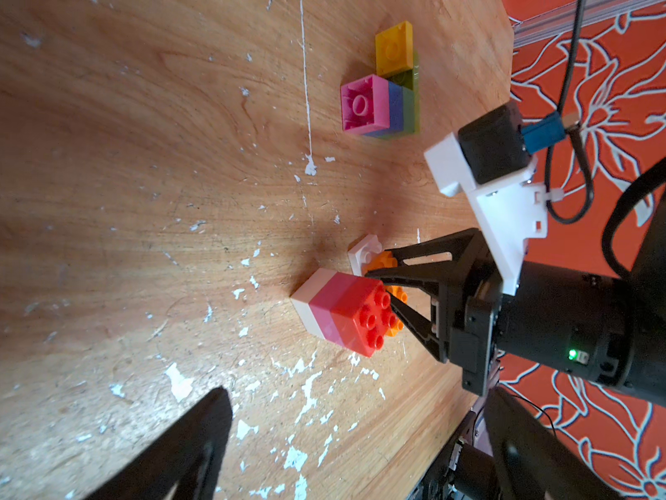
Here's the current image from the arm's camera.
Prompt: Pixel column 602, row 443 vs the bench at column 125, row 173: is the first one nearer the camera? Write 1 for yes and 0 for no.
Response: 0

Prompt: Pixel column 82, row 160 vs pixel column 606, row 371: is the first one nearer the camera? Write 1 for yes and 0 for no.
Response: 1

Prompt: Pixel column 274, row 338 vs pixel column 52, row 135: is the first one nearer the camera? Write 1 for yes and 0 for no.
Response: 0

Prompt: Pixel column 266, row 151 vs pixel column 357, row 371: is the first one nearer the camera? Write 1 for yes and 0 for no.
Response: 1

Prompt: I need the actual distance from pixel column 52, row 135 to the bench at column 125, row 173, not the on-screen one. Use m. Reply in plain English.
Response: 0.023 metres

Prompt: How far is pixel column 602, row 443 away from pixel column 357, row 371, in m? Reply in plain English.
Response: Around 0.642 metres.

